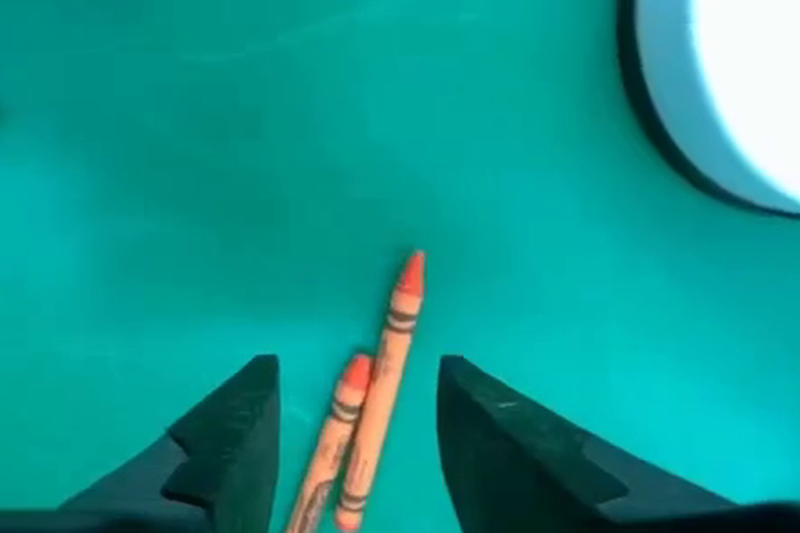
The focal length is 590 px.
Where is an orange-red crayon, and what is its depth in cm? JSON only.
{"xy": [410, 291], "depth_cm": 17.1}
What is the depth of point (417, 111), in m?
0.17
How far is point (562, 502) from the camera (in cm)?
6.6
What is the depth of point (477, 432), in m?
0.09
